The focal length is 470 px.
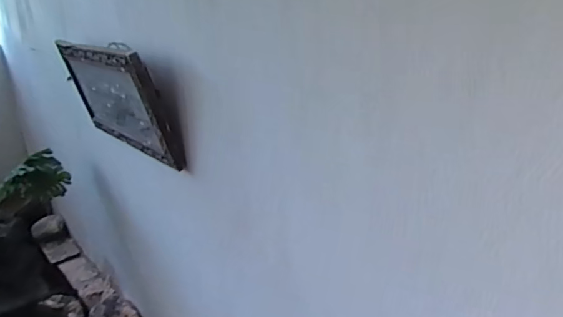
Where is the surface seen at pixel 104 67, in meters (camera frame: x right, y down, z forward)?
(-0.396, -0.203, 1.047)

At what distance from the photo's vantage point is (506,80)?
1.552ft

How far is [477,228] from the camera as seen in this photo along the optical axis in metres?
0.548

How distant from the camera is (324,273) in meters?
0.814

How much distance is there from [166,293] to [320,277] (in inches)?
28.25

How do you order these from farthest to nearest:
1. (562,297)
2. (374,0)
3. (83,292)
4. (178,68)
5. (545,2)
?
(83,292) > (178,68) > (374,0) > (562,297) > (545,2)

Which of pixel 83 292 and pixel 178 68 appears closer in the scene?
pixel 178 68

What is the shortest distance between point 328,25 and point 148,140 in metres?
0.682

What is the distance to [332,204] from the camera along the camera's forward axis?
0.748 metres

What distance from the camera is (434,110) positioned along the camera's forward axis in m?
0.549

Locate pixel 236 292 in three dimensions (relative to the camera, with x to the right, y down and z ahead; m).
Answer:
(-0.111, 0.332, 1.162)

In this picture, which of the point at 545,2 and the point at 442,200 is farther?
the point at 442,200

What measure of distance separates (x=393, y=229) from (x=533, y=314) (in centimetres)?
19.9

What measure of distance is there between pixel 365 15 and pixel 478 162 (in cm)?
21.9

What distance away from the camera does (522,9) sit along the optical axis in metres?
0.444

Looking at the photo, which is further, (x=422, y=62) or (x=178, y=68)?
(x=178, y=68)

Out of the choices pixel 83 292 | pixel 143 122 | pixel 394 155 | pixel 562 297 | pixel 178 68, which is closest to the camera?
pixel 562 297

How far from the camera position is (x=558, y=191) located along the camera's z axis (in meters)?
0.457

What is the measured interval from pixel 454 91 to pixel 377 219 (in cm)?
23.3

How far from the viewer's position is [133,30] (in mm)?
1126

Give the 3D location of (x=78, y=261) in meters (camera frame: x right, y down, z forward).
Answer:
(-1.027, 0.519, 2.368)

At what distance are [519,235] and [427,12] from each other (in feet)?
0.859

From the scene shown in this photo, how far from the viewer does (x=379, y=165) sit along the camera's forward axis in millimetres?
644
